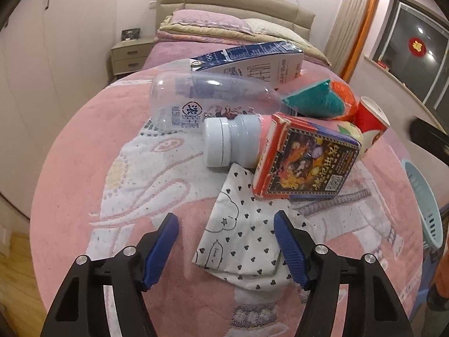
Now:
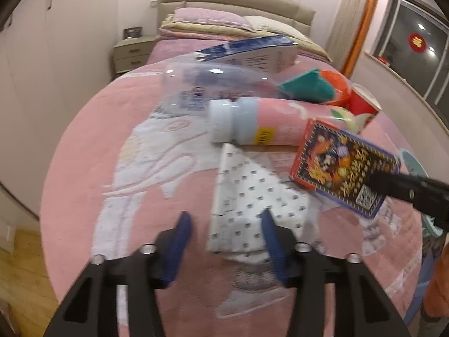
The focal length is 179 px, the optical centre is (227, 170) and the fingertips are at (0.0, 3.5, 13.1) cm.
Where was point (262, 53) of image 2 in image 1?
[264, 61]
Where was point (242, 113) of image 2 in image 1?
[241, 134]
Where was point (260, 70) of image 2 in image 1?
[261, 81]
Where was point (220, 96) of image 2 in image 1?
[216, 112]
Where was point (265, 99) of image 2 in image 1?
[268, 116]
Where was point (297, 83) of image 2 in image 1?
[304, 96]
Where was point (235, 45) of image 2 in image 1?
[235, 51]
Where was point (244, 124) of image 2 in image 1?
[244, 147]
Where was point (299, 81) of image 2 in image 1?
[306, 94]
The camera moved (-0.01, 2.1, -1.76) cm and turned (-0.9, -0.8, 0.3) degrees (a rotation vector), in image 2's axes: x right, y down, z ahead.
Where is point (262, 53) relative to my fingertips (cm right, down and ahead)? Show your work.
Same point in image 1: (264, 61)
Lens distortion: too large to triangulate
Depth by eye ≈ 18.1 cm
Right of the camera ≈ 4.3 cm
Down from the camera ≈ -14.4 cm
Offset = (right, down, depth) - fingertips = (4.3, -14.4, 18.1) - (0.0, 3.5, 13.1) = (4.3, -17.9, 5.0) cm
Between the fingers? no
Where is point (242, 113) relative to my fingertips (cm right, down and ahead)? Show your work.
Same point in image 1: (241, 134)
Lens distortion: too large to triangulate
Depth by eye ≈ 14.8 cm
Right of the camera ≈ 1.2 cm
Down from the camera ≈ -4.9 cm
Offset = (right, down, depth) - fingertips = (1.2, -4.9, 14.8) - (0.0, 3.5, 13.1) = (1.2, -8.4, 1.7) cm
Between the fingers? no
